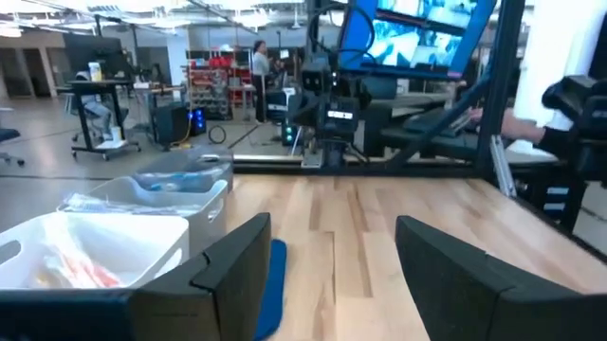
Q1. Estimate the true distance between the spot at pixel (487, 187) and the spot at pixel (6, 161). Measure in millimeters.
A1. 4082 millimeters.

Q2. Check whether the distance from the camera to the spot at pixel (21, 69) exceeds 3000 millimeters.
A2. Yes.

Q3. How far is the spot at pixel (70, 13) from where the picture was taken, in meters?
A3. 3.62 meters.

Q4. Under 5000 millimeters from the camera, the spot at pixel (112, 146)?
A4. Yes.

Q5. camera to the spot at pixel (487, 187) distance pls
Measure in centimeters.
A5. 52 centimeters.

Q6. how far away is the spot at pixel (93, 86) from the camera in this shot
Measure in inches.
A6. 120 inches.

